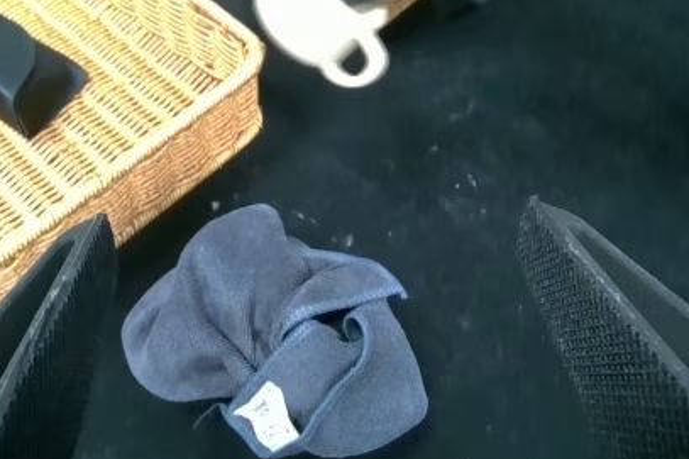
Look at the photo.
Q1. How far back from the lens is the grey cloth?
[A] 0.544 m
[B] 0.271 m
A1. [B]

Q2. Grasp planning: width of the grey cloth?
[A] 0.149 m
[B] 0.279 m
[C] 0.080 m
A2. [A]

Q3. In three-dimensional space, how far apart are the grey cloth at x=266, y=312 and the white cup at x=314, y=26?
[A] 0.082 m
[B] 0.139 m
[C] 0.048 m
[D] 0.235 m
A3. [B]

